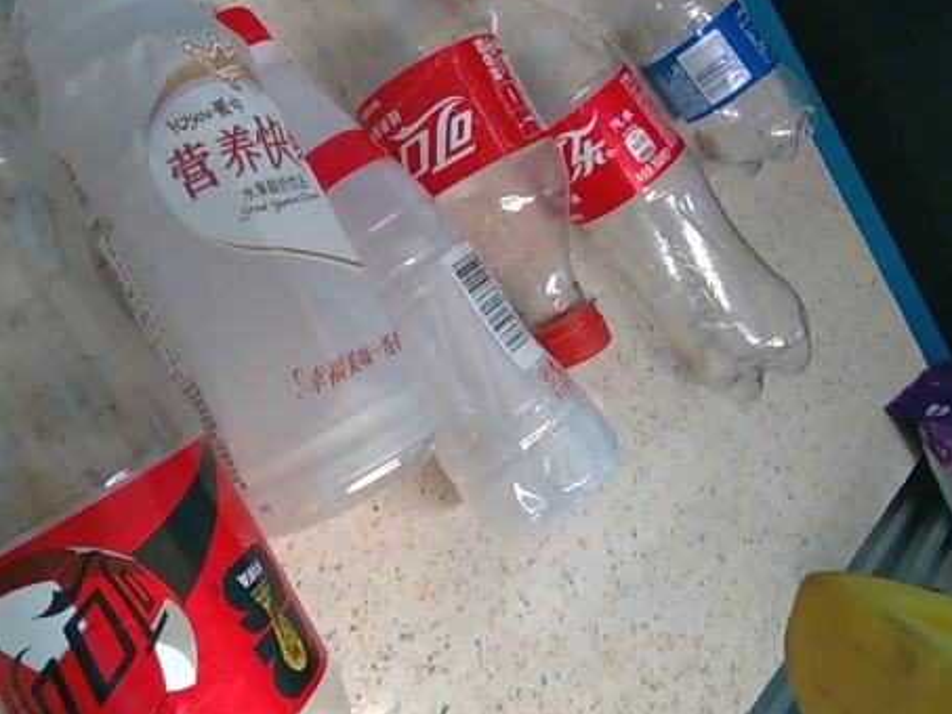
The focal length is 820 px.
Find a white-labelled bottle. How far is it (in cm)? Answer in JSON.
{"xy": [160, 116], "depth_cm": 21.3}
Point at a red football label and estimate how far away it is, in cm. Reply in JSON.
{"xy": [150, 652], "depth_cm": 16.7}
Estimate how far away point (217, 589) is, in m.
0.18
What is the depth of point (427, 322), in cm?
25.7
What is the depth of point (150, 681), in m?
0.17
